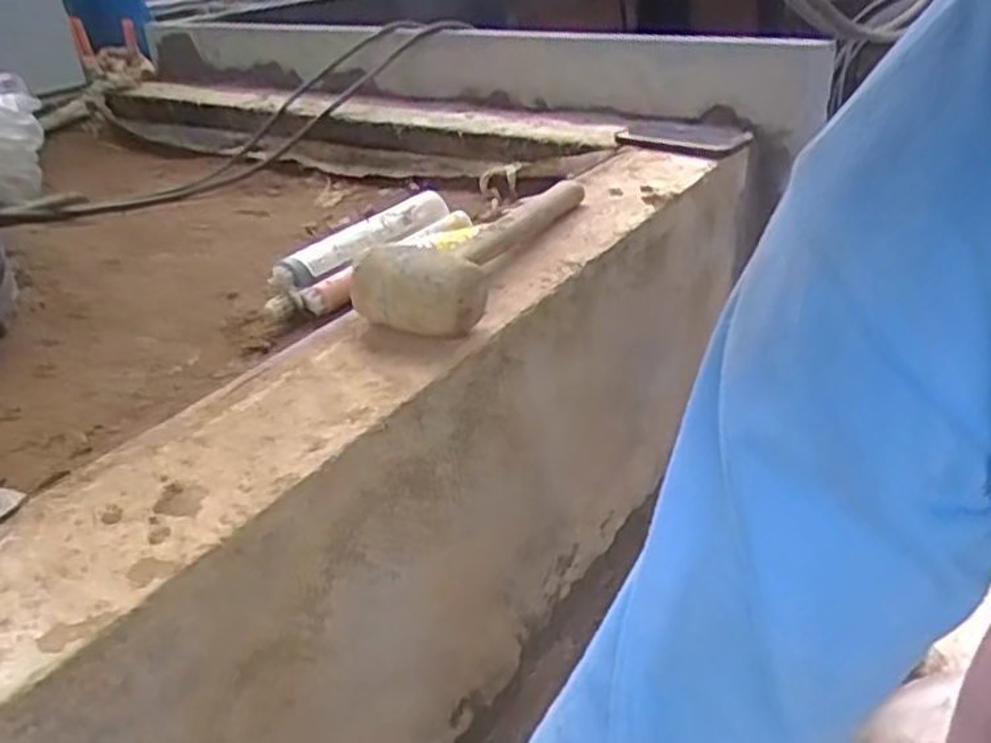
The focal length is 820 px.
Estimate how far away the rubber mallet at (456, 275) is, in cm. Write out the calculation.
Endpoints: (351, 282), (581, 202)
True size ≈ 22.0 cm
Apparent size = √((581 - 351)² + (282 - 202)²) = 244 px
Distance from the camera = focal length · true size / apparent size = 820 · 22.0 / 244 = 73.9 cm
